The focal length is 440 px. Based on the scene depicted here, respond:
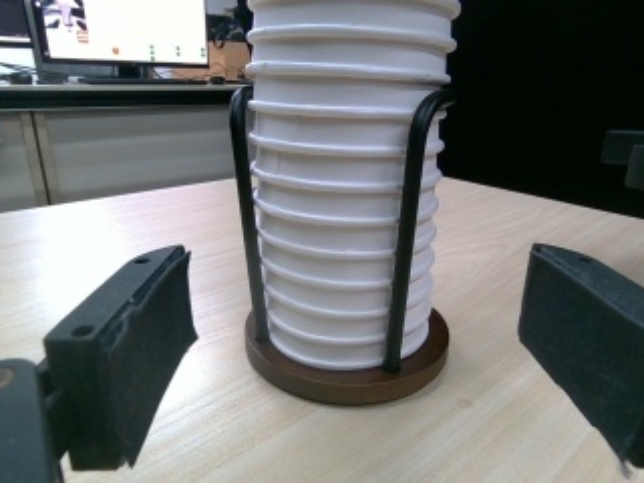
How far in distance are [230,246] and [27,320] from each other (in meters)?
0.159

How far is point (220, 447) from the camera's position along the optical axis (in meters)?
0.169

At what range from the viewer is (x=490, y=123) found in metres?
0.790

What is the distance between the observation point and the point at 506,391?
0.205 meters

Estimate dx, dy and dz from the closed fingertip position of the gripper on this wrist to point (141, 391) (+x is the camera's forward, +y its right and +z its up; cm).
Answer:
(-4.0, -3.8, -1.8)

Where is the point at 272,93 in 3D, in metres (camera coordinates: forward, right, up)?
(0.170, -0.019, 0.058)

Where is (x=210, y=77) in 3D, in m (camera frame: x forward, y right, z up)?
(1.845, -0.476, 0.698)

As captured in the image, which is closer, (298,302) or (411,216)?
(411,216)

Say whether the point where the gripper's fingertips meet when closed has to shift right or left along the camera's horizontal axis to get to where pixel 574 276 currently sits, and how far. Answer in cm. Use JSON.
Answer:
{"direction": "right", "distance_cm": 3.7}

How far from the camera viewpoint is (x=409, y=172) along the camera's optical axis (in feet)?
0.534

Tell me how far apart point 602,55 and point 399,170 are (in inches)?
26.13

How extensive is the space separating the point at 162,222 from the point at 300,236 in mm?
283

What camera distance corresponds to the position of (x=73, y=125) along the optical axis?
50.97 inches

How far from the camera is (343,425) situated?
0.596 feet

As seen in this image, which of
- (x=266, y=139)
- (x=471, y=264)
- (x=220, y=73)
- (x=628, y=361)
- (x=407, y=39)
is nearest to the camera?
(x=628, y=361)

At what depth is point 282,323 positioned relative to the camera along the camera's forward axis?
0.202m

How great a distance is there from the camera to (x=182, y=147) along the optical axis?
1.528 metres

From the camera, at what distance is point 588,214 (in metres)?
0.488

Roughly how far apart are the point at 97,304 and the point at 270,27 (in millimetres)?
128

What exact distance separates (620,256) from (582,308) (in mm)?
359

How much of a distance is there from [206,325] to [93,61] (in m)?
1.639

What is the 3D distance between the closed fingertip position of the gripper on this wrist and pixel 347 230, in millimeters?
62

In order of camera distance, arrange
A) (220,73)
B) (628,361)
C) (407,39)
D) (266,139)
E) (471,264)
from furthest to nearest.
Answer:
1. (220,73)
2. (471,264)
3. (266,139)
4. (407,39)
5. (628,361)

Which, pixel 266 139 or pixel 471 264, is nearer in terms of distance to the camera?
pixel 266 139

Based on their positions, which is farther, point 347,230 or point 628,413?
point 347,230

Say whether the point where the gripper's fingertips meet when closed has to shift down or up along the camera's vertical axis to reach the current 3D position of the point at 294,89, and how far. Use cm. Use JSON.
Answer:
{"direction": "up", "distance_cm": 6.4}

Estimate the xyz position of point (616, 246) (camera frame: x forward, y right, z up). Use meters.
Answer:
(0.390, 0.262, -0.004)
